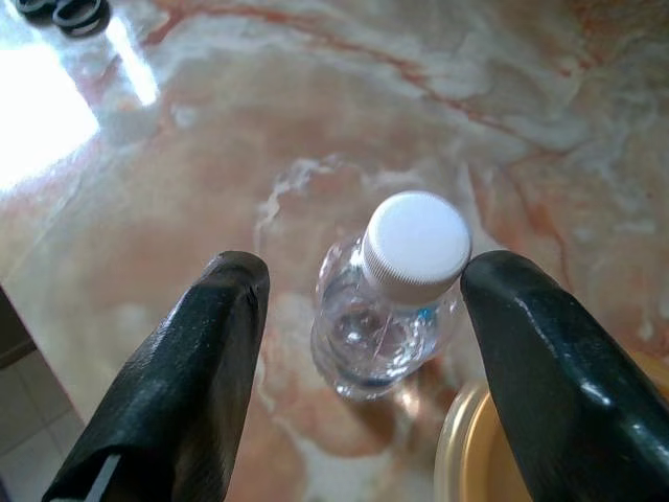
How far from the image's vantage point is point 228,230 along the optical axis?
0.26 m

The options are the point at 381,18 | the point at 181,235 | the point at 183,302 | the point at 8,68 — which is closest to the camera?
the point at 183,302

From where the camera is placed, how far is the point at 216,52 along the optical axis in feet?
1.07

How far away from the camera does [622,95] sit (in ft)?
1.13

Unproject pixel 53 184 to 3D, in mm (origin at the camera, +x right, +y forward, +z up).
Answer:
(-181, 268, 42)

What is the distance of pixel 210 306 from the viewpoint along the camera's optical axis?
0.07 m

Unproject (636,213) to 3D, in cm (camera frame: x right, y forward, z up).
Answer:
(20.9, 29.3, 2.5)

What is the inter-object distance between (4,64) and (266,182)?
217mm

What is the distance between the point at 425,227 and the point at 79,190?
24.3cm

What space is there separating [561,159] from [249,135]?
8.93 inches

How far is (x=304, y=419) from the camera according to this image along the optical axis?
22.1cm

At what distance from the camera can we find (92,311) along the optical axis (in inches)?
9.29

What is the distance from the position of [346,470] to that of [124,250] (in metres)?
0.18

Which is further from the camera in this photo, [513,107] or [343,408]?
[513,107]

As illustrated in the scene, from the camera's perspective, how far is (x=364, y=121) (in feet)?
1.01

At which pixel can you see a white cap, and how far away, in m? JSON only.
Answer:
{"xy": [418, 242], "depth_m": 0.114}

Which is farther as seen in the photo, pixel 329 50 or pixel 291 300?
pixel 329 50

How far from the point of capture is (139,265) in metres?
0.25
